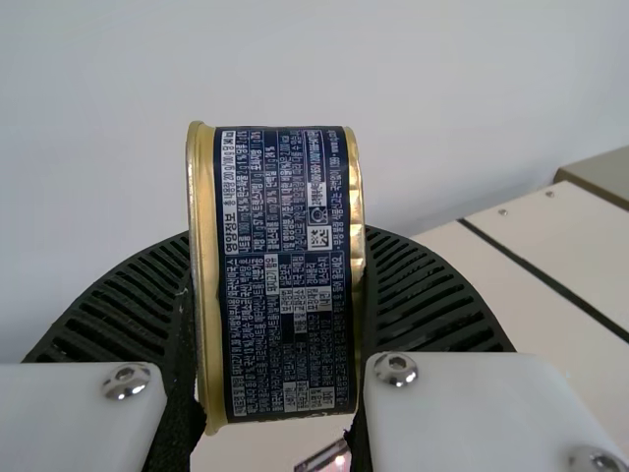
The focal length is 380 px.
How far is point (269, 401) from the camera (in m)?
0.105
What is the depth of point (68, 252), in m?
0.373
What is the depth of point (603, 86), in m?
0.642
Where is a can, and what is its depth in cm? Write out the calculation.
Pixel: (276, 218)
Edge pixels: (272, 128), (286, 417)
Apparent size = sqrt((286 - 272)**2 + (417 - 128)**2) = 289 px
Physical size ~ 8.0 cm
Distance = focal length * physical size / apparent size = 380 * 8.0 / 289 = 10.5 cm
